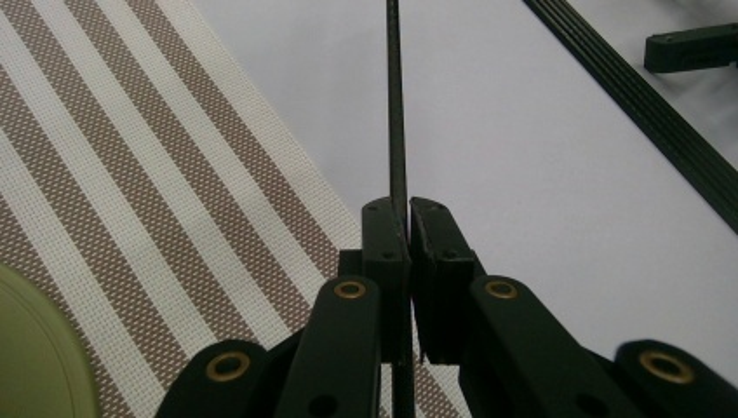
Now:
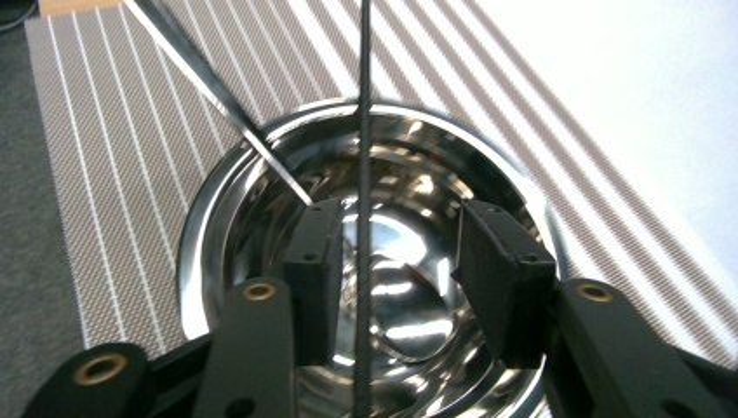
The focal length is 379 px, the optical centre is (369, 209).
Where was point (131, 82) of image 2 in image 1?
out of view
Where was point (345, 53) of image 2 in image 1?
out of view
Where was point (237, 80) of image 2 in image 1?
out of view
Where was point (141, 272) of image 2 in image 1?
out of view
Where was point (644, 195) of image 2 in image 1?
[341, 236]
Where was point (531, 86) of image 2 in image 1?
[186, 85]
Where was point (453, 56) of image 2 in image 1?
[51, 53]
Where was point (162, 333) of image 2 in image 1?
out of view
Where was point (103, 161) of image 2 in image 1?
out of view
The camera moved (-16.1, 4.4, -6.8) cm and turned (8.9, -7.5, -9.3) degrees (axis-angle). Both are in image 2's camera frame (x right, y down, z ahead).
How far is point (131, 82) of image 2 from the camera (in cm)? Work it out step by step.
Match in image 1: out of view, so can't triangulate
Depth ≈ 21.2 cm
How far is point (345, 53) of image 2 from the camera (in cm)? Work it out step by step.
Match in image 1: out of view, so can't triangulate
Depth ≈ 24.4 cm
